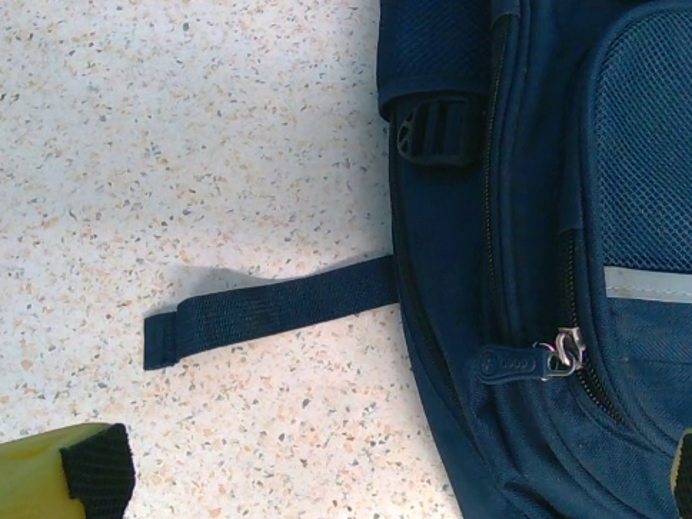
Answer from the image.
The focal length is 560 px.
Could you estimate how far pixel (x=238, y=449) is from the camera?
~10.4 inches.
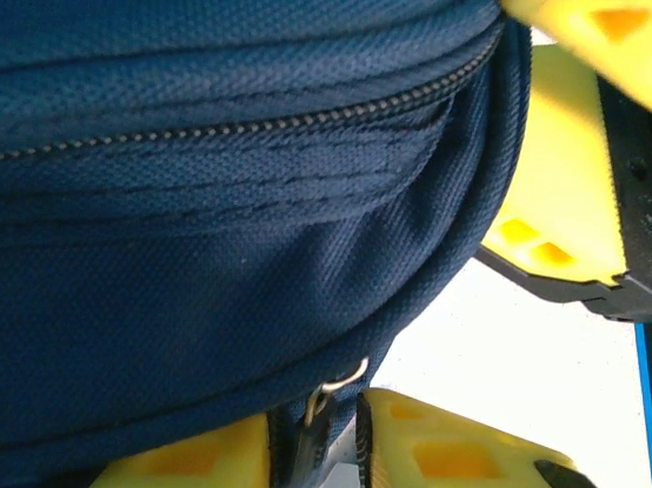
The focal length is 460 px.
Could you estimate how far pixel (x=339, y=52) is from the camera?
~2.0 inches.
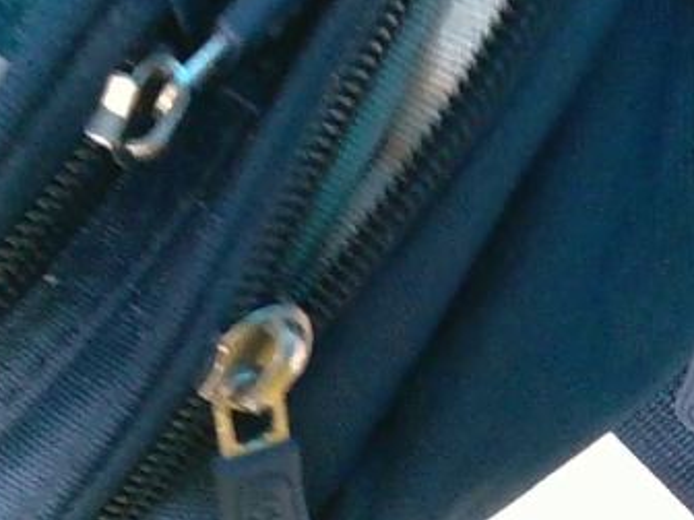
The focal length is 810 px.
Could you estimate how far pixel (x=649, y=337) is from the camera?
~4.4 inches.
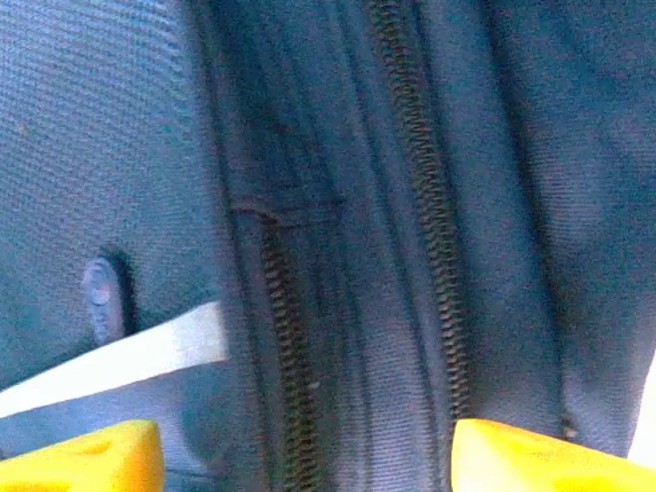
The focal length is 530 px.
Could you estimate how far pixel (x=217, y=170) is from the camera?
~3.5 inches.
